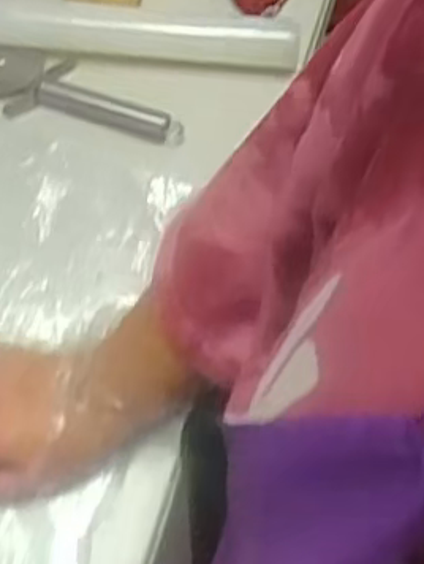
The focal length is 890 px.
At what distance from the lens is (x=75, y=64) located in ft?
2.25

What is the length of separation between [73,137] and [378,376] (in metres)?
0.46

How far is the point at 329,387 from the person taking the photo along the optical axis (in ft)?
0.87

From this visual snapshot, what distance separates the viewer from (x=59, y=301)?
63.1 cm

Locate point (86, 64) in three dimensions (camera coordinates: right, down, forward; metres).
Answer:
(-0.099, -0.170, 0.682)

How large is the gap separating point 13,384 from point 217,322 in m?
0.15

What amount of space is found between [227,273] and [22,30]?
310 mm

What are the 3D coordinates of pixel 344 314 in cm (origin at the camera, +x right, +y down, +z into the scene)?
(4.0, 0.9, 27.5)

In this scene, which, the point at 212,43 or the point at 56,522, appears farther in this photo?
the point at 212,43

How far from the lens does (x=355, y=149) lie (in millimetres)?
313

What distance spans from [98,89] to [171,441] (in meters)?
0.27

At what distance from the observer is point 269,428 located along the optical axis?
28.3 centimetres

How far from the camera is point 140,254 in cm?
64.6

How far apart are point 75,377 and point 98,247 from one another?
12.5cm

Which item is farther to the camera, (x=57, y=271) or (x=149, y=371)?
(x=57, y=271)

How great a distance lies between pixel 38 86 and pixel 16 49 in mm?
35

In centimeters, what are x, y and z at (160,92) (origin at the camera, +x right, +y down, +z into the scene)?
(-4.0, -14.6, 67.8)

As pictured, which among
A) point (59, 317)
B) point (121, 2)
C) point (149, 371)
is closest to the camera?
point (149, 371)

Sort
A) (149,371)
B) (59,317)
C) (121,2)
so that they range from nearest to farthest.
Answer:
(149,371) → (59,317) → (121,2)

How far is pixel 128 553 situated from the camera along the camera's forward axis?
0.57 metres

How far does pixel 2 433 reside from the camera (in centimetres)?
54.8

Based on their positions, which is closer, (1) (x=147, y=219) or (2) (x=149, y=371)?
(2) (x=149, y=371)

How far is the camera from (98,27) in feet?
2.22
